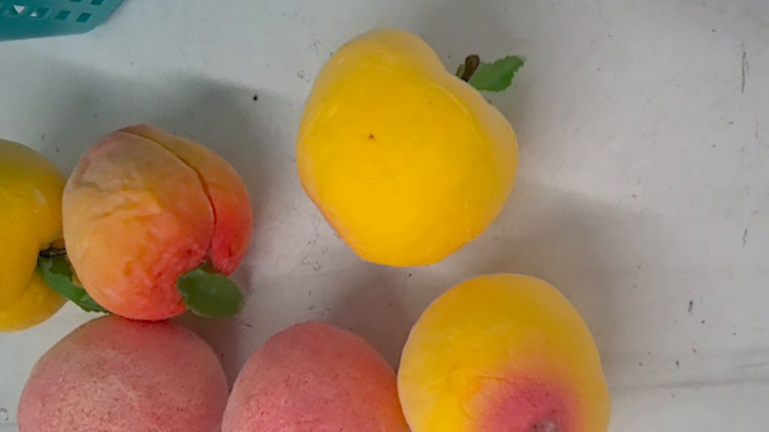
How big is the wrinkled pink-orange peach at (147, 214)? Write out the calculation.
Actual size ≈ 5.9 cm
Edges: (93, 146), (192, 270)
Apparent size = √((192 − 93)² + (270 − 146)²) = 159 px
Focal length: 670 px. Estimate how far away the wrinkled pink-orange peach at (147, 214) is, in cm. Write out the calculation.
Depth = focal length × actual size / apparent size = 670 × 5.9 / 159 = 24.9 cm
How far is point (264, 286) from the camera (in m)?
0.305
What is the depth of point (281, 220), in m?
0.302
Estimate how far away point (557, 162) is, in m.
0.269
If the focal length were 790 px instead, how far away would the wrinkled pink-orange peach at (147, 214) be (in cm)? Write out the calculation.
Depth = focal length × actual size / apparent size = 790 × 5.9 / 159 = 29.3 cm
